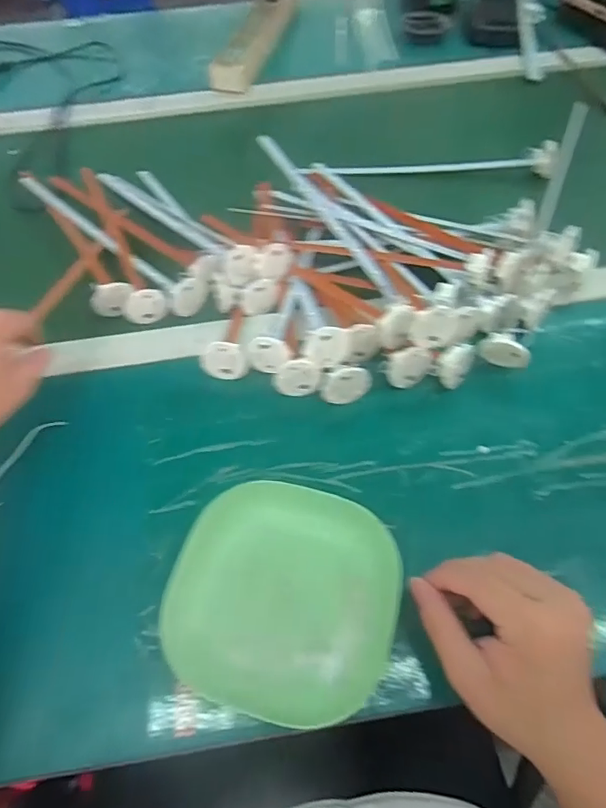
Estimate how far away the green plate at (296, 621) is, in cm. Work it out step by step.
Endpoints: (280, 482), (280, 727)
True size ≈ 16.4 cm
Size in pixels = 727 - 482 = 245 px
Focal length ≈ 530 px
Distance from the camera = focal length * true size / size in pixels = 530 * 16.4 / 245 = 35.5 cm
